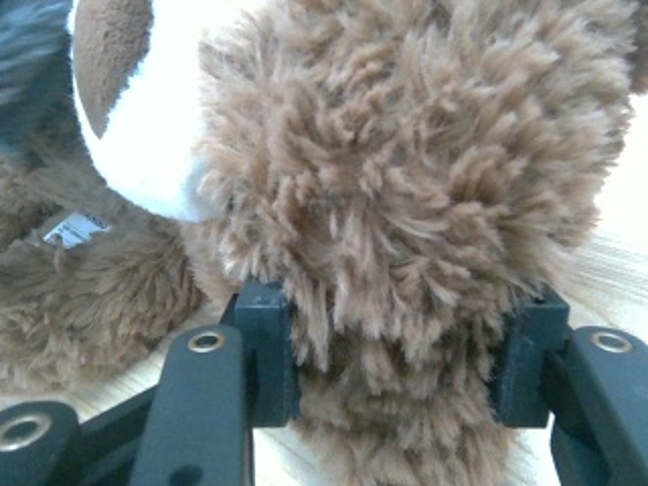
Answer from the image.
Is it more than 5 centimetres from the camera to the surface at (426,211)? Yes.
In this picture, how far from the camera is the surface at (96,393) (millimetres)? 170 millimetres.
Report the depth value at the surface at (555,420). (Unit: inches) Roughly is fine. 3 inches.
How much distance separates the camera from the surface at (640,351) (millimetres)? 65 millimetres.
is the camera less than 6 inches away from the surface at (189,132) Yes.
